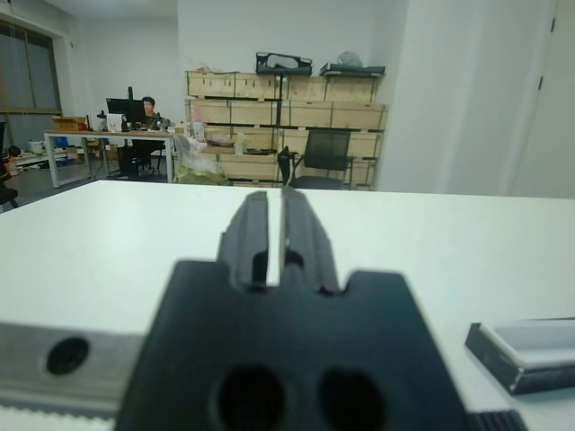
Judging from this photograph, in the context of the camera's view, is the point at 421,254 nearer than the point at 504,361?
No

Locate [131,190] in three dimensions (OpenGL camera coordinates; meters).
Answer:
(-0.346, 0.064, -0.643)

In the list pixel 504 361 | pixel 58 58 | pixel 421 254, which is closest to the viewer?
pixel 504 361

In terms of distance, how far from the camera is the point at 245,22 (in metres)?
3.44

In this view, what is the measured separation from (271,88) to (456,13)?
6.531 ft

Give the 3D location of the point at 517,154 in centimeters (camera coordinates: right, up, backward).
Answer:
(254.0, 65.2, -271.0)

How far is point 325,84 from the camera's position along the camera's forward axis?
3248mm

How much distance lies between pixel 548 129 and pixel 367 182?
1.68 m

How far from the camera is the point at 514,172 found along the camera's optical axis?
9.017ft

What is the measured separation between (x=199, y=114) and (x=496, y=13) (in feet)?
10.77

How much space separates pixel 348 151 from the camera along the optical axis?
3017 millimetres

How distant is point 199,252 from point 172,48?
15.326 feet

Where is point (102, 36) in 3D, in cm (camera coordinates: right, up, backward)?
(-264.4, 279.7, -401.5)

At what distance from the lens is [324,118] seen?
318.9 centimetres

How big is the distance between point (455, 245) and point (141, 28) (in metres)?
5.08

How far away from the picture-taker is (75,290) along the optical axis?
0.893 ft

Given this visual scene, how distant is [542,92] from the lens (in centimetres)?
238.7

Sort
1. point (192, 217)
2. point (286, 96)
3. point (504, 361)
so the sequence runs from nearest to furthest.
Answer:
point (504, 361) → point (192, 217) → point (286, 96)

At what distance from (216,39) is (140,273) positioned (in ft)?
13.39

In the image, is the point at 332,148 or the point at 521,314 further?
the point at 332,148

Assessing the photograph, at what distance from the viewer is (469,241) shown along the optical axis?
43.1cm

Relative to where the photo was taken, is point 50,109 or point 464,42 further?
point 50,109

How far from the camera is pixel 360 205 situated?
612 millimetres
